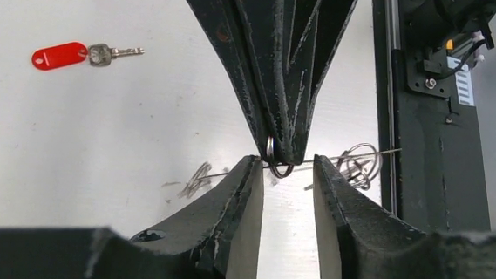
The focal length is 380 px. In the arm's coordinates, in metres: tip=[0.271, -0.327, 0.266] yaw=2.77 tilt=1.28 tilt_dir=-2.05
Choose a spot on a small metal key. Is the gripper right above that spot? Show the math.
Small metal key: at (103, 53)
Spot straight below the gripper: (287, 163)
Error right in the picture ≈ -0.120 m
Error up in the picture ≈ 0.164 m
Picture right, in the arm's axes = (cos(yaw), sin(yaw)) = (cos(2.77), sin(2.77)) = (-0.932, 0.363)
Picture up, in the arm's axes = (-sin(yaw), cos(yaw)) = (-0.363, -0.932)
Move = error right · picture right + error up · picture up = -0.120 · (-0.932, 0.363) + 0.164 · (-0.363, -0.932) = (0.052, -0.196) m
New position = tip + move = (0.271, -0.327) + (0.052, -0.196) = (0.323, -0.523) m
Length of the move = √(0.052² + (-0.196)²) = 0.203 m
Lined up (within 0.02 m)? 0.203 ≥ 0.02, so no
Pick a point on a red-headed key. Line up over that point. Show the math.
Red-headed key: at (57, 57)
Spot straight below the gripper: (287, 163)
Error right in the picture ≈ -0.160 m
Error up in the picture ≈ 0.151 m
Picture right, in the arm's axes = (cos(yaw), sin(yaw)) = (cos(2.77), sin(2.77)) = (-0.932, 0.363)
Picture up, in the arm's axes = (-sin(yaw), cos(yaw)) = (-0.363, -0.932)
Move = error right · picture right + error up · picture up = -0.160 · (-0.932, 0.363) + 0.151 · (-0.363, -0.932) = (0.094, -0.199) m
New position = tip + move = (0.271, -0.327) + (0.094, -0.199) = (0.365, -0.526) m
Length of the move = √(0.094² + (-0.199)²) = 0.220 m
Lined up already (within 0.02 m)? 0.220 ≥ 0.02, so no
